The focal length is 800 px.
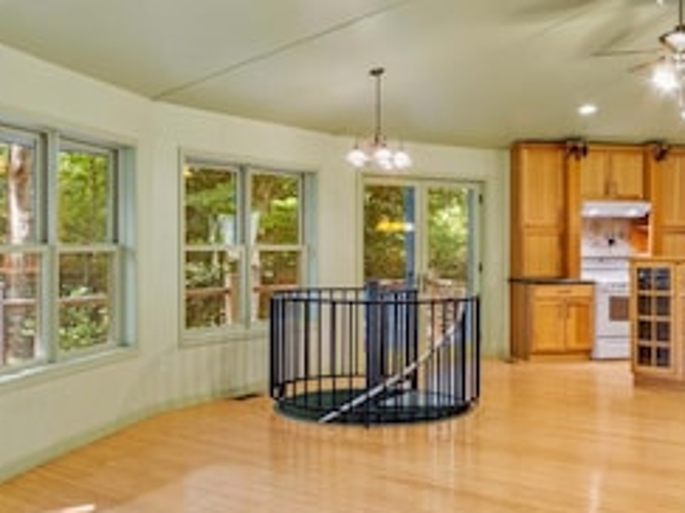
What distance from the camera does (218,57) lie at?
5472mm

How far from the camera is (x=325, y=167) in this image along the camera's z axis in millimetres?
8053

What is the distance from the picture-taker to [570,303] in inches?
364

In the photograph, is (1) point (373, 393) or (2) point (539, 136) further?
(2) point (539, 136)

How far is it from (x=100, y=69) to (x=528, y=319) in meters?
5.76

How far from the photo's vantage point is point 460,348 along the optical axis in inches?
257

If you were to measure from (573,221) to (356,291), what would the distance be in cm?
345

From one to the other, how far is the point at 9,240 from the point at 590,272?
6.93 metres

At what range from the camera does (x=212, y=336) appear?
6.89 meters

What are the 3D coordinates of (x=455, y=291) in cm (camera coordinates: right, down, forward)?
(134, 41, 933)

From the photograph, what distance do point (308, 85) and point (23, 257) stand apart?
2635mm

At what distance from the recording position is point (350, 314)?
23.1 feet

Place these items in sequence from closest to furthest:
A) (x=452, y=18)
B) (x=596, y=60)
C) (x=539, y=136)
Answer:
(x=452, y=18) < (x=596, y=60) < (x=539, y=136)

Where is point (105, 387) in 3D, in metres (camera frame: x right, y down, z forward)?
(-1.66, 0.92, 5.66)

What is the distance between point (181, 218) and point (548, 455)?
339 cm

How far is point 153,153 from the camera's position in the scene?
6217 millimetres

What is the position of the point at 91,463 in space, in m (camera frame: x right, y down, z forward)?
(-1.53, 1.27, 4.94)

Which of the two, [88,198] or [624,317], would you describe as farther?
[624,317]

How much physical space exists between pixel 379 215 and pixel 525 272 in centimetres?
189

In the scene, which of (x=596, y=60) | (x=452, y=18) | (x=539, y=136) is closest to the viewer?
(x=452, y=18)

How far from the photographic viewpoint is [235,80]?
6050mm

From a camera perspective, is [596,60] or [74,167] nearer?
[74,167]

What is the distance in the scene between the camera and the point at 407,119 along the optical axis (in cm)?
809
